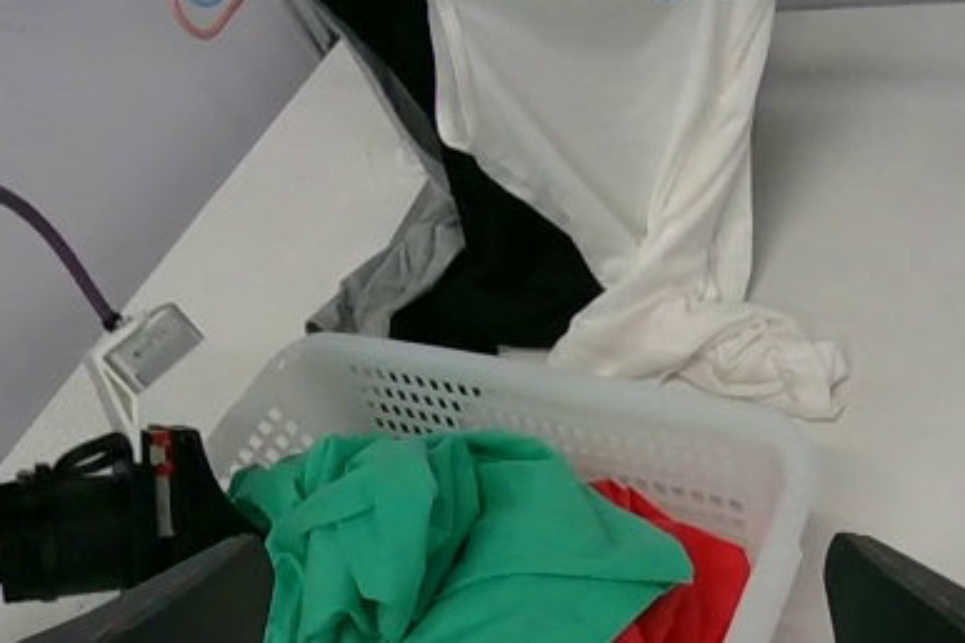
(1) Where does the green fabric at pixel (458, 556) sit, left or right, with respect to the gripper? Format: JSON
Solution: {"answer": "left"}
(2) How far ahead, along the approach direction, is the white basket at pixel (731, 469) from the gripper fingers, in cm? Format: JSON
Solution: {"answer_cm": 20.3}
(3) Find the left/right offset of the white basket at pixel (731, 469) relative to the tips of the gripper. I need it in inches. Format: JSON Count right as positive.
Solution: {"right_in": 3.4}
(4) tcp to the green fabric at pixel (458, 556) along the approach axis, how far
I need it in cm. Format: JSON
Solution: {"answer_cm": 15.8}
